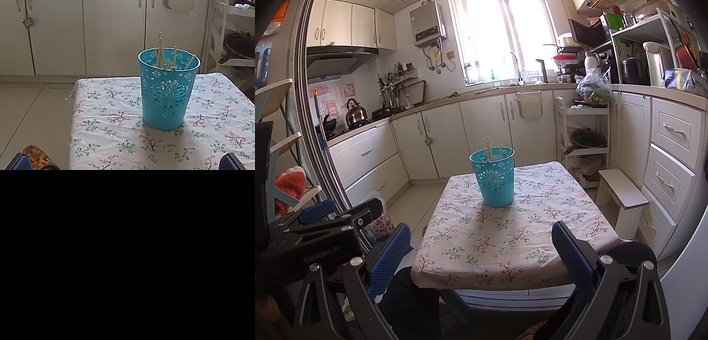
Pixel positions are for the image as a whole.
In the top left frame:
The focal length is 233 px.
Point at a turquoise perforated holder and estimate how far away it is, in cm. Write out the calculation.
Pixel: (167, 90)
Edges: (141, 89), (192, 89)
Size in the image = 192 - 141 = 51 px
Actual size ≈ 11.0 cm
Depth = focal length * actual size / size in the image = 233 * 11.0 / 51 = 50.3 cm
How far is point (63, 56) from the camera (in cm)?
145.9
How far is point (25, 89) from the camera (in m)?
1.508
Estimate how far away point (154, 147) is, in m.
0.480
